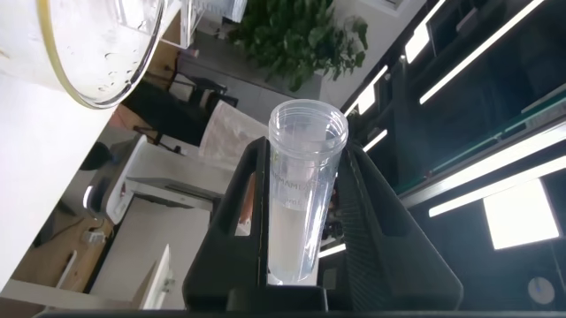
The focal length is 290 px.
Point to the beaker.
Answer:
(97, 61)

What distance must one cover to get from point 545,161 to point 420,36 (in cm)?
262.3

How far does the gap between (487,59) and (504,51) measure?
0.635 feet

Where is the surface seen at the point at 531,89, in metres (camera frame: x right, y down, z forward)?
(2.506, -0.726, 2.839)

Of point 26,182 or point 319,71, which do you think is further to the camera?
point 319,71

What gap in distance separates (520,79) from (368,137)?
2.599 meters

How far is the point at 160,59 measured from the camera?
2.664 meters

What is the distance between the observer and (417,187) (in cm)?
366.2

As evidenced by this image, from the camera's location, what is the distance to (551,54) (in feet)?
8.817

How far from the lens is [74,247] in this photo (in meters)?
2.067

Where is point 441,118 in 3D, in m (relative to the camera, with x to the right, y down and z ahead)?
(2.212, -0.595, 3.917)

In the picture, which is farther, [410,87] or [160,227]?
[410,87]

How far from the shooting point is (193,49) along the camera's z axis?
3092 mm

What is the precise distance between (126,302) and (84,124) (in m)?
1.253

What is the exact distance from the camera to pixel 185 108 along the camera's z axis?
65.86 inches

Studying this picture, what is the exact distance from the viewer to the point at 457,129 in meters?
3.618

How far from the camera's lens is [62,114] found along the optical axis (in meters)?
0.260

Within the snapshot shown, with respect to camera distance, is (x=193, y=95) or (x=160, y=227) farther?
(x=160, y=227)
